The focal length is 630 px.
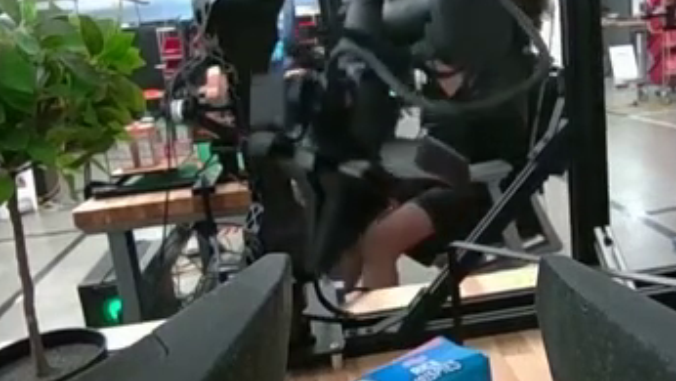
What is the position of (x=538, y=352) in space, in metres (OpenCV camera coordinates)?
(0.219, 0.176, 0.683)

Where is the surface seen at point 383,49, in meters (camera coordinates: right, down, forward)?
(0.033, -0.099, 0.444)

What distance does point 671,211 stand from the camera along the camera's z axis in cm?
345.9

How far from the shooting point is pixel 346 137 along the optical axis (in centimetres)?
44.0

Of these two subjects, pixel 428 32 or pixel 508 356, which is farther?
pixel 508 356

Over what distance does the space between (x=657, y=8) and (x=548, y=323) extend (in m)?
5.083

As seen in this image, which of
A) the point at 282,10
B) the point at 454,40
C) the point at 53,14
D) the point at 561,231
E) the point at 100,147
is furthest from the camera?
the point at 561,231

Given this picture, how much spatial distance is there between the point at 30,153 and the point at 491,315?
1.706 ft

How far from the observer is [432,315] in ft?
2.421

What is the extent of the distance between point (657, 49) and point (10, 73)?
4.904 m

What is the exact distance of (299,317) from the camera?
728 millimetres

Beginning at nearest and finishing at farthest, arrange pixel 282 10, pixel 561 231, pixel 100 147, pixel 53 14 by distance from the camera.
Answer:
1. pixel 53 14
2. pixel 100 147
3. pixel 282 10
4. pixel 561 231

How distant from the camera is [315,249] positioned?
455 millimetres

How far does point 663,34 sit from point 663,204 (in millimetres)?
1551

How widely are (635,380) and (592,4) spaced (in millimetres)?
660

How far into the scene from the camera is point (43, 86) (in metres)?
0.496

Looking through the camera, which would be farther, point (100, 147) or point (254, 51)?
point (254, 51)

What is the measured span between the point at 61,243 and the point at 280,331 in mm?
4612

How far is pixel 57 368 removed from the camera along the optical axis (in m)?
0.600

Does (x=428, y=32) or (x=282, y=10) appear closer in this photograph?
(x=428, y=32)

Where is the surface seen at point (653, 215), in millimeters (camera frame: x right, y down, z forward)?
(1777, 143, 3477)

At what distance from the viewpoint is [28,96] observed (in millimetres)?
479

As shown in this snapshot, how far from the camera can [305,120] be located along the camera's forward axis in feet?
1.395
